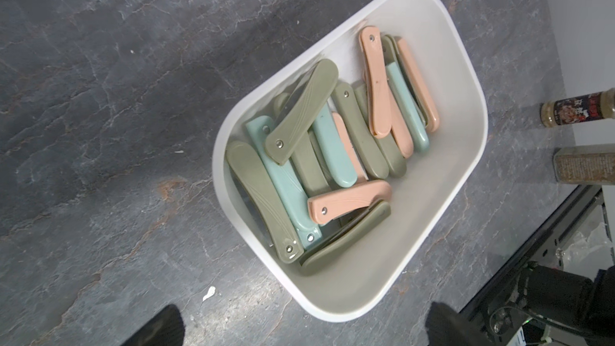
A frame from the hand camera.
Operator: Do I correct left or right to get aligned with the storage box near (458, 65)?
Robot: right
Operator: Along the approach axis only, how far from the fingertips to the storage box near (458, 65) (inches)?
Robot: 7.8
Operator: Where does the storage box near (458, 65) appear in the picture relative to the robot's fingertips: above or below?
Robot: above
